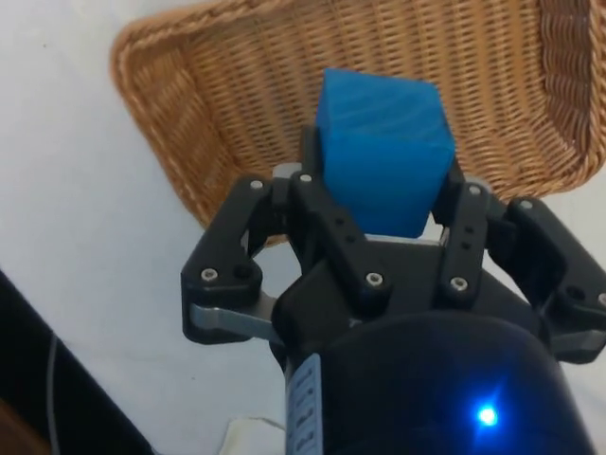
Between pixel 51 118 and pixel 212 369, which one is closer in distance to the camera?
pixel 51 118

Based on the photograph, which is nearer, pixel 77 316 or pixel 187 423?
pixel 77 316

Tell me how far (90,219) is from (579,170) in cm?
40.8

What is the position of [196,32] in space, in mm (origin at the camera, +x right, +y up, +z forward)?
(-74, 140, 396)

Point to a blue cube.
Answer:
[381,146]

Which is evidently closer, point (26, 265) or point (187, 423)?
point (26, 265)

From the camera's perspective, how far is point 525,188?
1.342 ft

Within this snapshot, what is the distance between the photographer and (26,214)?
1.746ft

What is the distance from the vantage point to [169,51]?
0.39 m

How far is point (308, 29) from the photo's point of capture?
15.42 inches

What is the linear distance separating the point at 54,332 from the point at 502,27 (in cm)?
53.9

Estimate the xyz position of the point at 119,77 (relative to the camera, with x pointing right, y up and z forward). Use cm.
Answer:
(-11.6, 10.0, 36.2)

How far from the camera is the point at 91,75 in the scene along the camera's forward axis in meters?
0.44

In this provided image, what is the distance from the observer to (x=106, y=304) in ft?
1.99

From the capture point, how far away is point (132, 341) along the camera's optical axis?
0.65m

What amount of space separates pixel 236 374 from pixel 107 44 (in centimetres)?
39.8

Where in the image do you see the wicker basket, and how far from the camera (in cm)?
[238, 105], 42.8 cm

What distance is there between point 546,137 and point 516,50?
6.7cm

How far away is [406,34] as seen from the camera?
0.39m
